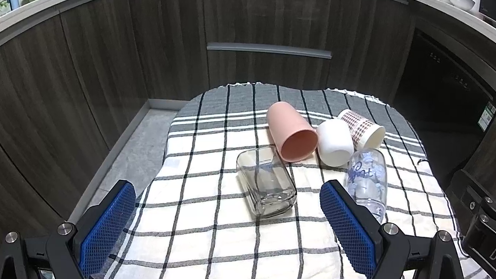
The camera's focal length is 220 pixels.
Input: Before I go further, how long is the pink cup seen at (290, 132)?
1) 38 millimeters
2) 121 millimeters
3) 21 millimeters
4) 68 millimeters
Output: 2
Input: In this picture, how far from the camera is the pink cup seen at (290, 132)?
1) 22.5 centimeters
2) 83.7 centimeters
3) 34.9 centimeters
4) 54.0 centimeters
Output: 3
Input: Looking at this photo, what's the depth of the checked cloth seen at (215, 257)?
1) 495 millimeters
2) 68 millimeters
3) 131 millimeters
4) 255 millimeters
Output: 4
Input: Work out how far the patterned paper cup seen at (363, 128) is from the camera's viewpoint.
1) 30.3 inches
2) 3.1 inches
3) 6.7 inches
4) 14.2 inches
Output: 4
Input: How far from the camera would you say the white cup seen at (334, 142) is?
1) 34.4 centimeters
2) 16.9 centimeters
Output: 1
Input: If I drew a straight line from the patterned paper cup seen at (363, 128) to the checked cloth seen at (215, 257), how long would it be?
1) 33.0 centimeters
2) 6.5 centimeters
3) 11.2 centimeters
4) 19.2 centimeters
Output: 1
